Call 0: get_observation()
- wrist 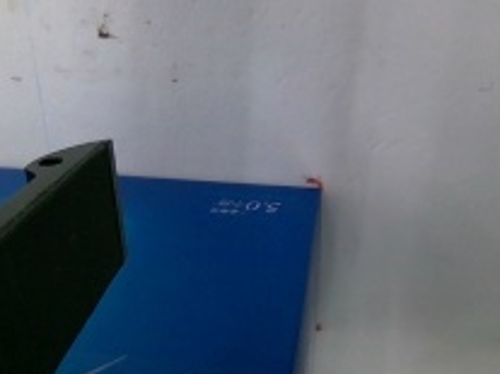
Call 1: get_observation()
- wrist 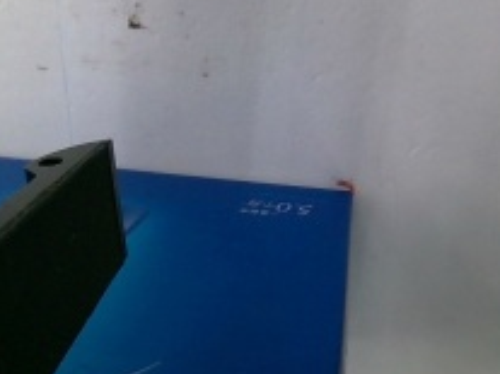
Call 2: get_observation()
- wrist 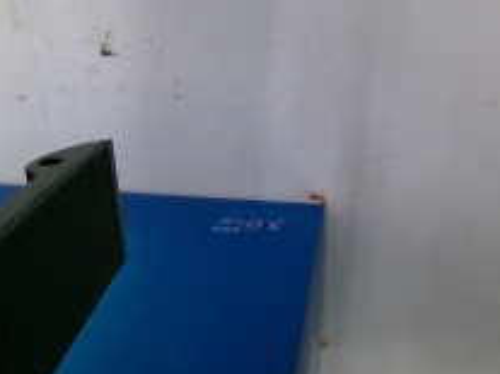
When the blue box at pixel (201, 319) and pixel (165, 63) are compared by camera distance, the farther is pixel (165, 63).
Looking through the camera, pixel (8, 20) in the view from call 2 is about 275 mm away.
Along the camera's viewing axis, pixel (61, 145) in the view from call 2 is 295 mm out.
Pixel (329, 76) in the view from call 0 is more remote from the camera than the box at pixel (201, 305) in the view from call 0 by 61 mm.
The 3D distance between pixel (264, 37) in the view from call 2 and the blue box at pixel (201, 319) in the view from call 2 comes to 134 mm.
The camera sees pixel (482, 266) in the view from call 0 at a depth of 276 mm.
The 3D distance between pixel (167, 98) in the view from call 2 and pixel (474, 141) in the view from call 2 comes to 155 mm.
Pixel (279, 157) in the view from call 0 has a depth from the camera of 275 mm.
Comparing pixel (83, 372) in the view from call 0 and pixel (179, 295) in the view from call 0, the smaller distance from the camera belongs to pixel (83, 372) in the view from call 0.
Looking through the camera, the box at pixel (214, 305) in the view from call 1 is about 182 mm away.
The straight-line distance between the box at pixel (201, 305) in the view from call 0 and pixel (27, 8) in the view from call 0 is 180 mm.
